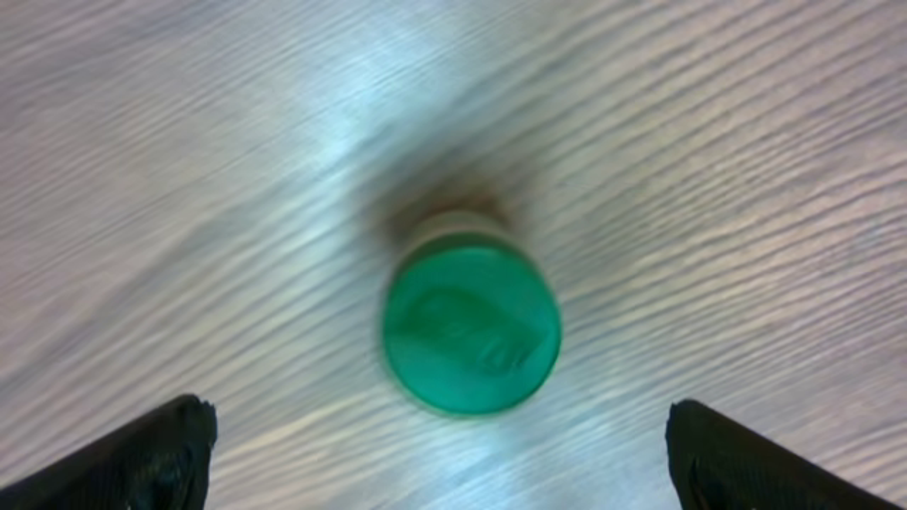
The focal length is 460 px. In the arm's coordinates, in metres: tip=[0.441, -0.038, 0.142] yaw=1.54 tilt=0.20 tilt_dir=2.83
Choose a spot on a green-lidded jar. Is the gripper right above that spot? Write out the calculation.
Green-lidded jar: at (471, 325)
Going straight down, the gripper lands at: (439, 309)
Offset right in the image ≈ 0.010 m
Offset up in the image ≈ -0.006 m
Image right, in the arm's axes = (cos(yaw), sin(yaw)) = (cos(1.54), sin(1.54)) = (0.031, 1.000)
Image up, in the arm's axes = (-sin(yaw), cos(yaw)) = (-1.000, 0.031)
Move = offset right · image right + offset up · image up = 0.010 · (0.031, 1.000) + (-0.006) · (-1.000, 0.031) = (0.006, 0.010) m
New position = tip + move = (0.441, -0.038) + (0.006, 0.010) = (0.447, -0.028) m
Distance to move = √(0.006² + 0.010²) = 0.012 m
Lined up (within 0.02 m)? 0.012 < 0.02, so yes
